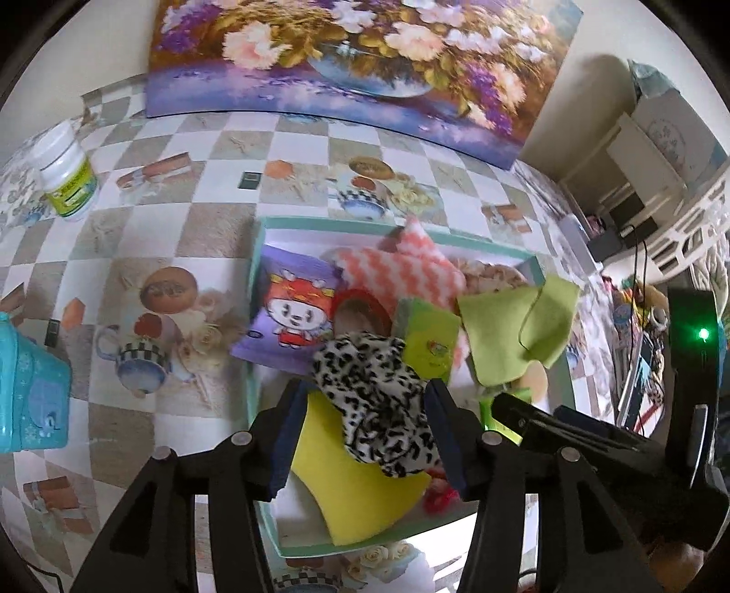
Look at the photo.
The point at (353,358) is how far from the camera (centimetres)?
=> Close to 14.5 centimetres.
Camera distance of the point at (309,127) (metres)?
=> Around 0.290 metres.
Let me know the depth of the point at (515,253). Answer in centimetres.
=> About 27.4 centimetres from the camera.
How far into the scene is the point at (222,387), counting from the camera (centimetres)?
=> Maybe 16.8 centimetres.
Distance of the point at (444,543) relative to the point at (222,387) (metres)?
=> Just about 0.214 metres.
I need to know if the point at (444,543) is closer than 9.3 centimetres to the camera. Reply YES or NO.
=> NO
